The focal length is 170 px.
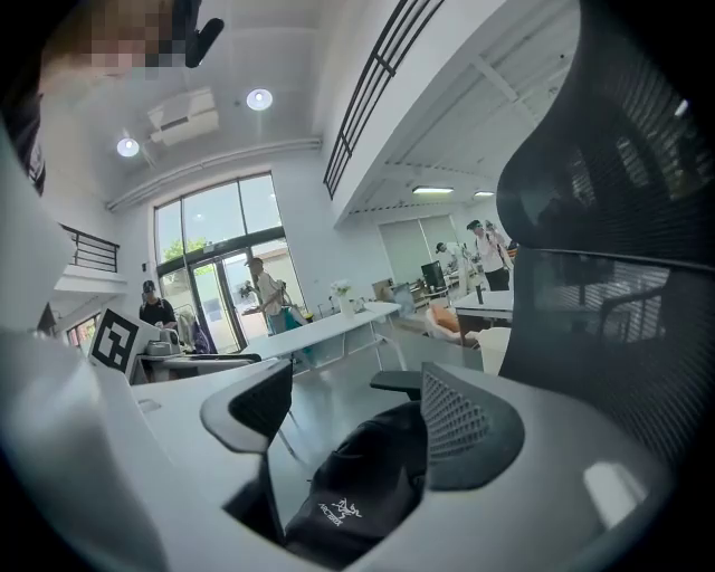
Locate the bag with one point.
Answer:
[358,492]

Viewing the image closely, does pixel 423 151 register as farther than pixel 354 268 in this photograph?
No

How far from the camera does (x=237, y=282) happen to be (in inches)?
141.30

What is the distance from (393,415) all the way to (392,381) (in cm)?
19.8

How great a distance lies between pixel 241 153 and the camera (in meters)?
3.065

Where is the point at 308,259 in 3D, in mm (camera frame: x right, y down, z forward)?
(-1081, -505, 3937)

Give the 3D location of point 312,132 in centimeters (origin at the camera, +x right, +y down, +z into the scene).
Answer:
(-106.4, -376.8, 341.2)

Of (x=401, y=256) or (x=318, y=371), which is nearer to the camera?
(x=318, y=371)

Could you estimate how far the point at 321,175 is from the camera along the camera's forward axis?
4.064 m

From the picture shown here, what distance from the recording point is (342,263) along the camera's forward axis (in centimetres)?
414.8

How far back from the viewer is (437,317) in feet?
6.310

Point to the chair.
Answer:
(627, 222)

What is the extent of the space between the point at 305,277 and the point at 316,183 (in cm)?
247.9

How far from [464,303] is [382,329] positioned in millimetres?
1969

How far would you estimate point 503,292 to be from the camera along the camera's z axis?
49.22 inches

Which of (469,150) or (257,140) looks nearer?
(469,150)

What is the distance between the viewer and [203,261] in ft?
10.913

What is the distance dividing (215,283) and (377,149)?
4.326 metres

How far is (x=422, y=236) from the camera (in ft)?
16.236
